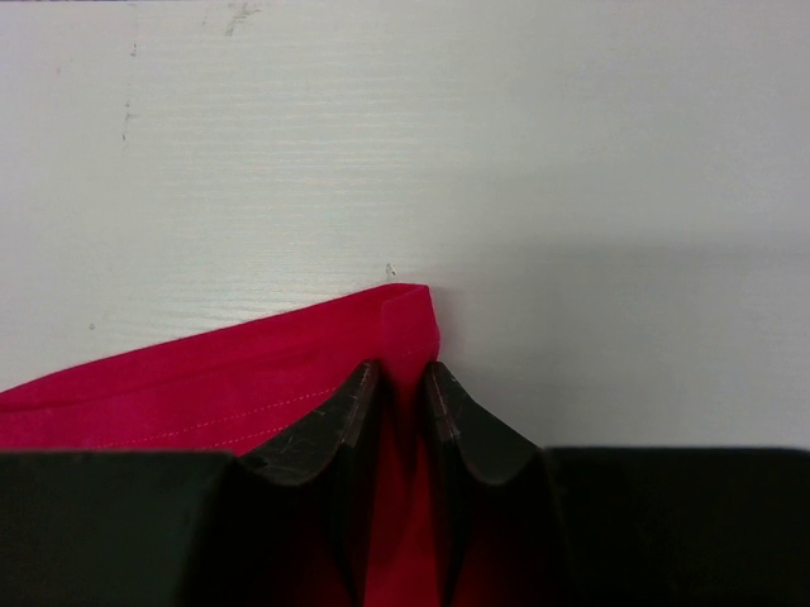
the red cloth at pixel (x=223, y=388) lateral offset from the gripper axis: 0.054 m to the left.
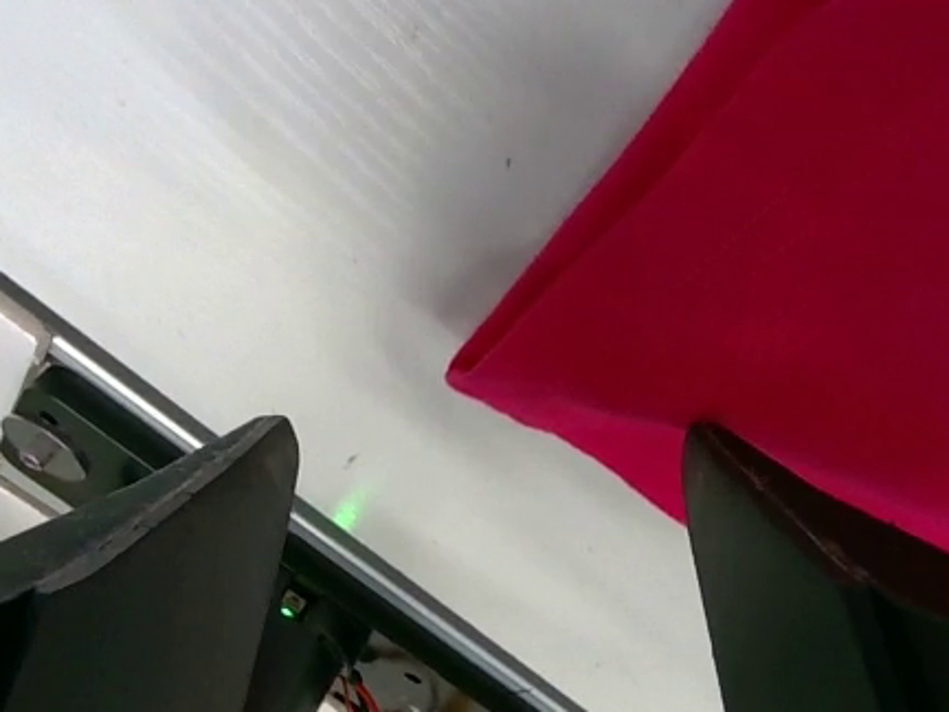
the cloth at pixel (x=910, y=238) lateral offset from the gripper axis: 0.060 m to the right.
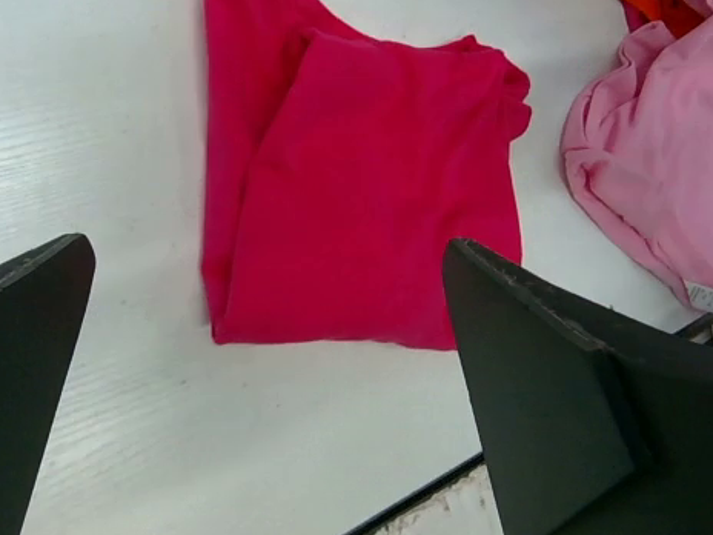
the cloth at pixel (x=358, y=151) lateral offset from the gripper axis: 0.045 m to the right.
